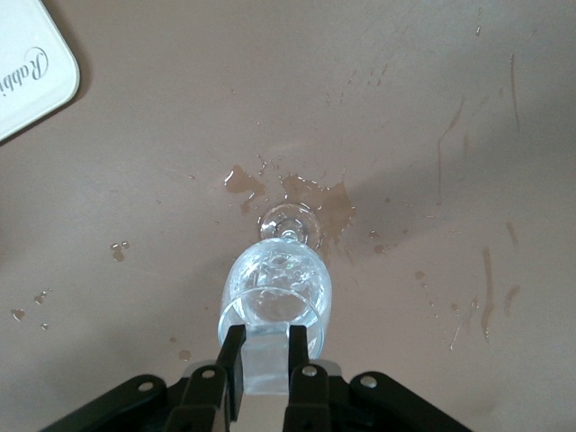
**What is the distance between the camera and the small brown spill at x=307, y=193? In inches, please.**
15.0 in.

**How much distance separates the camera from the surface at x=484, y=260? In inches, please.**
15.3 in.

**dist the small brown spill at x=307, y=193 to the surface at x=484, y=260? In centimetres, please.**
21.3 cm.

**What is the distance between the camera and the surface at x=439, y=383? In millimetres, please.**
433 mm.

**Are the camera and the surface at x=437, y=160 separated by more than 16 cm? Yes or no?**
Yes.

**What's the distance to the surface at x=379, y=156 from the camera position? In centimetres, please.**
36.6 cm.

